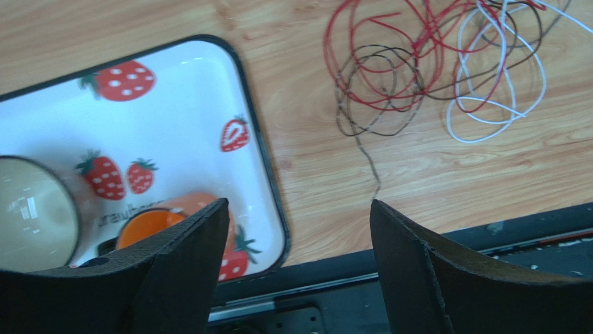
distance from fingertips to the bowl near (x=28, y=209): 35.0 centimetres.
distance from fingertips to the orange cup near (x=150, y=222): 16.8 centimetres.
